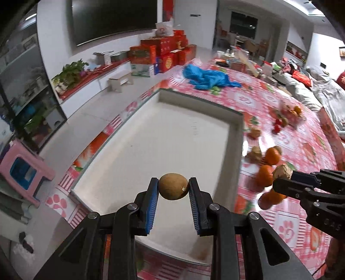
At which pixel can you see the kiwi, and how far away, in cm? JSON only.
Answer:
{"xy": [173, 186], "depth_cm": 10.4}

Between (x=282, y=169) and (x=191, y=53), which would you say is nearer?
(x=282, y=169)

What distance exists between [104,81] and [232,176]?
5.562 ft

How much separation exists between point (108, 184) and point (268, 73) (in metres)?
1.055

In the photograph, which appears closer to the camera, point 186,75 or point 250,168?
point 250,168

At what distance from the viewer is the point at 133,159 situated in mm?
219

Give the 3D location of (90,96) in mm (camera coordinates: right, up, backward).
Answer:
(-959, 594, -1235)

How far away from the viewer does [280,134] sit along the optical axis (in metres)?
0.279

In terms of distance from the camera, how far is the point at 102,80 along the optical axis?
1.290m

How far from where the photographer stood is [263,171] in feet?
0.595

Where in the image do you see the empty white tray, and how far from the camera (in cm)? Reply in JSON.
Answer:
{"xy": [194, 133], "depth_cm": 26.1}

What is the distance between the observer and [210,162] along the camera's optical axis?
0.221 meters

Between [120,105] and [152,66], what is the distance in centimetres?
83.7

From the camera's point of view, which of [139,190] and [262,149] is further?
[262,149]

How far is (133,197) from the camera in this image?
17.9 cm

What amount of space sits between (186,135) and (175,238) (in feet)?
0.601

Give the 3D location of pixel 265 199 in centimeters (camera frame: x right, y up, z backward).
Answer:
(16.0, -9.0, -17.8)

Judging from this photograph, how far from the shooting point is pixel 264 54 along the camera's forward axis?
3.196m

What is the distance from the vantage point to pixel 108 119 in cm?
113.1
